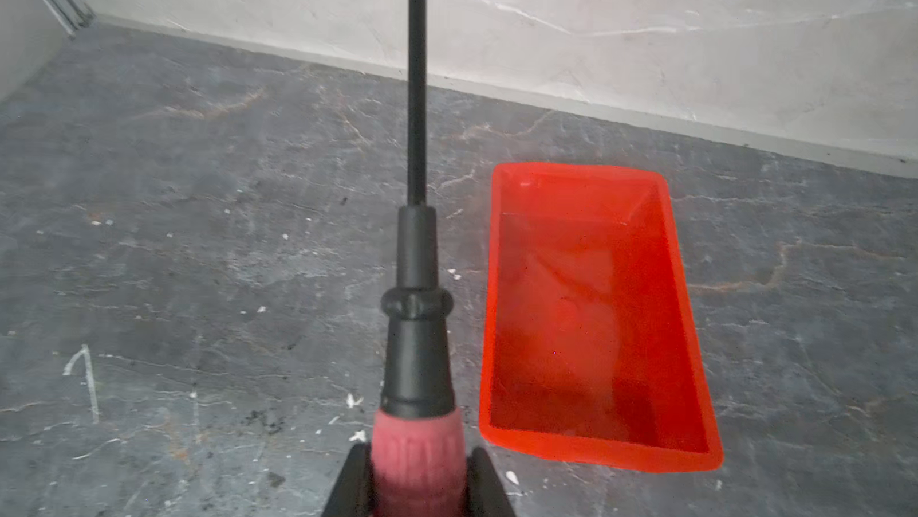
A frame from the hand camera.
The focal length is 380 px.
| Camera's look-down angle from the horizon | 63 degrees |
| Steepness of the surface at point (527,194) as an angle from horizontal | 88 degrees |
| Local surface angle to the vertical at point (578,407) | 89 degrees |
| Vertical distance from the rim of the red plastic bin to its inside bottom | 5.8 cm |
